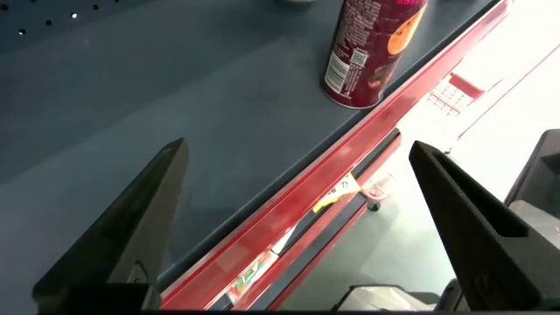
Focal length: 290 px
1. I need to know: is the red shelf lip seen at (351, 157) over 120 mm from the camera? Reply YES or NO.
YES
2. Need depth of the spot at pixel (91, 23) from the camera. Give it in millimeters.
In camera coordinates, the spot at pixel (91, 23) has a depth of 325 mm.
3. Which of these is closer to the viewer: the spot at pixel (396, 273) or the spot at pixel (52, 98)?
Between the spot at pixel (396, 273) and the spot at pixel (52, 98), the lens is nearest to the spot at pixel (52, 98).
4. How far is the red shelf lip seen at (351, 157) from the spot at pixel (412, 187), in millimeters?
The straight-line distance between the red shelf lip seen at (351, 157) and the spot at pixel (412, 187) is 1210 mm.
